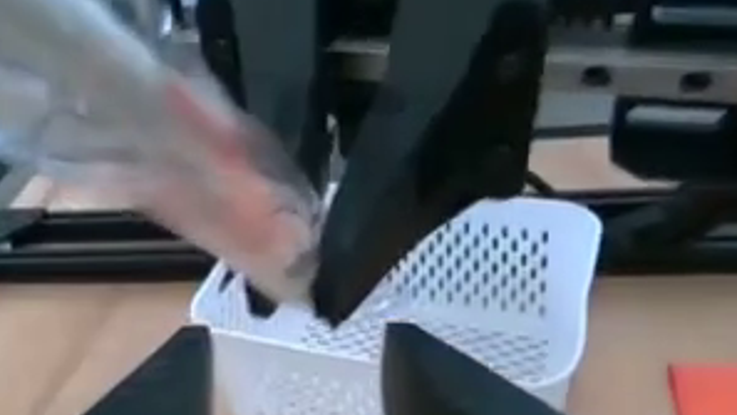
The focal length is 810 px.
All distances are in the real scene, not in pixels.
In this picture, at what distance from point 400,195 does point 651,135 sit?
0.08 meters

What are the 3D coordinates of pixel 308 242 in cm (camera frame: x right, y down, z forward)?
(-1.1, 0.6, 14.4)

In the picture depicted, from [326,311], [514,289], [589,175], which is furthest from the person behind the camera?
[589,175]

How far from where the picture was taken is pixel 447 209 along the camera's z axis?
0.18m

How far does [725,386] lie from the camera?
45.9 cm

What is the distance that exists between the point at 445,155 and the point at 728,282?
1.360 ft

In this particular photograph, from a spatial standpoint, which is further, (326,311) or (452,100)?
(452,100)

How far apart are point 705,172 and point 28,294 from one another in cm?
51.0

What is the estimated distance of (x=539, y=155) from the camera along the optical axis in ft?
2.22

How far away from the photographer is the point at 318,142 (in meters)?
0.18

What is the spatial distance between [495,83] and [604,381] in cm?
33.2

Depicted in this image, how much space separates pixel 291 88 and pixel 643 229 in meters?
0.41

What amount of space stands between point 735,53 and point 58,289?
1.687ft

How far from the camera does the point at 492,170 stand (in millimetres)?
195

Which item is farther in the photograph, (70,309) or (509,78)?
(70,309)

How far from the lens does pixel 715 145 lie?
205mm

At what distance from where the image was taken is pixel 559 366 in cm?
40.9

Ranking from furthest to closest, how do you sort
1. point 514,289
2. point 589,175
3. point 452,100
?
point 589,175 > point 514,289 > point 452,100

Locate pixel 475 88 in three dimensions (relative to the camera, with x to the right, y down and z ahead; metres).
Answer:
(0.021, -0.025, 0.175)

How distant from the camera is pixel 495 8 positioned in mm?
171

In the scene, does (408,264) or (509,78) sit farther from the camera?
(408,264)

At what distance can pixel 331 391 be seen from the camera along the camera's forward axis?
0.40 m

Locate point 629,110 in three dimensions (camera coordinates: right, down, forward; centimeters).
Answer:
(6.1, -2.3, 20.8)
